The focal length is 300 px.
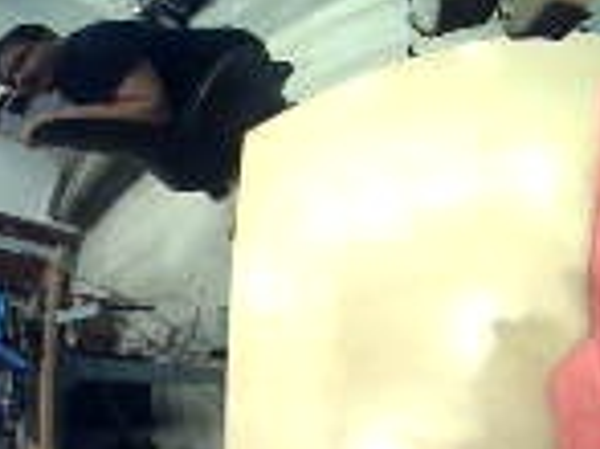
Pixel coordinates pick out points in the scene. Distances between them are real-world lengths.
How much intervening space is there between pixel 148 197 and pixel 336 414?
2.882 meters

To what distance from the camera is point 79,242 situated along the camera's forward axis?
12.370ft

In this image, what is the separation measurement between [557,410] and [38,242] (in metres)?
4.751

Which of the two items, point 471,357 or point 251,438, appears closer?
point 471,357

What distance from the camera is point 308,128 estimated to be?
0.396 meters

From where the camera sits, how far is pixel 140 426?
148.6 centimetres

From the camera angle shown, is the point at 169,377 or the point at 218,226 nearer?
the point at 169,377

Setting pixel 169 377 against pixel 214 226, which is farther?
pixel 214 226

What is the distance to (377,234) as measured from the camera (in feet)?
0.900

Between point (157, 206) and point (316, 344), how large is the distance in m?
2.579

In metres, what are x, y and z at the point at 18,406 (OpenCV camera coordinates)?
(-1.159, 0.586, 0.786)

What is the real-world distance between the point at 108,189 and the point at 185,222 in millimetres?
1915

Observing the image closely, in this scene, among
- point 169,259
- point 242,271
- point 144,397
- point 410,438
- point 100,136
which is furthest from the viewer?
point 169,259

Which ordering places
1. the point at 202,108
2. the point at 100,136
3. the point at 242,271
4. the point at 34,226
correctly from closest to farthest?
the point at 242,271 < the point at 100,136 < the point at 202,108 < the point at 34,226

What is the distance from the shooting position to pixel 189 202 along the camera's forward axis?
2190 millimetres

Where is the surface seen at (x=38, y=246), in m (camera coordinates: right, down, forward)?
(-3.360, -0.042, 3.331)

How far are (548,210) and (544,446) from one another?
171mm

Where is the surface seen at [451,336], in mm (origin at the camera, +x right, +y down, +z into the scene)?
(112, 74, 200)

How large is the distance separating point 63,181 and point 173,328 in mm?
2564

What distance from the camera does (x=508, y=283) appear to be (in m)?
0.196

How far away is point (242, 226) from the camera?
1.279 ft

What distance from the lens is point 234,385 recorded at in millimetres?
290

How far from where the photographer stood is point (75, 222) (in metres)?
3.628
